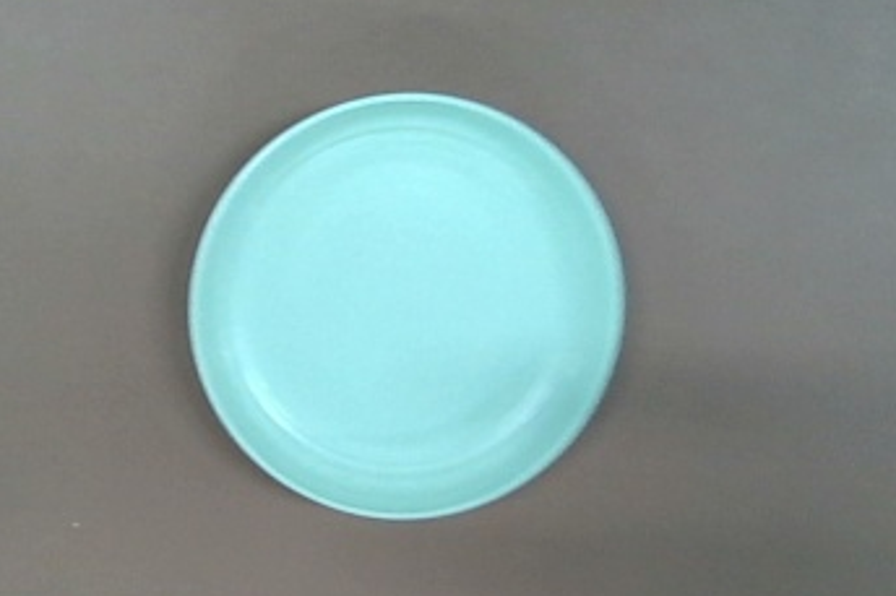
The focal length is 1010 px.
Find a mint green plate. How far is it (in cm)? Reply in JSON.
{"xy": [407, 282], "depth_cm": 48.1}
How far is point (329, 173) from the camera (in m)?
0.466
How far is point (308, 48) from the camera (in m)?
0.457
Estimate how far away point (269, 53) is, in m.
0.458
